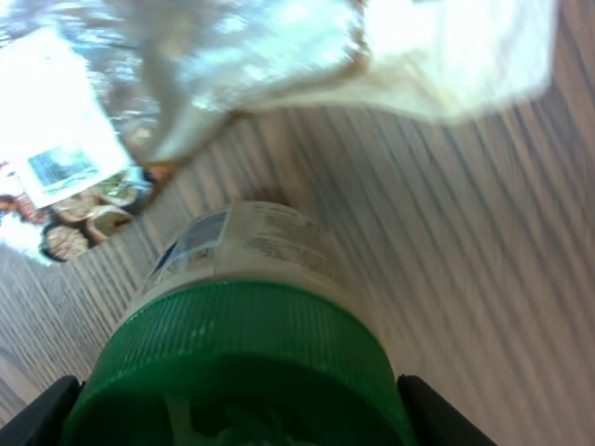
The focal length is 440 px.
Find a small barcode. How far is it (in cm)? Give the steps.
Location: (61, 166)
Opposite edges: (55, 149), (71, 185)
Size in the image = sqrt((71 - 55)**2 + (185 - 149)**2) = 39 px
Physical size ~ 1.3 cm
Distance = focal length * physical size / size in the image = 440 * 1.3 / 39 = 14.7 cm
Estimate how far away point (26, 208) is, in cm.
16.0
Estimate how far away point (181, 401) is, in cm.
6.9
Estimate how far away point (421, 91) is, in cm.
15.5
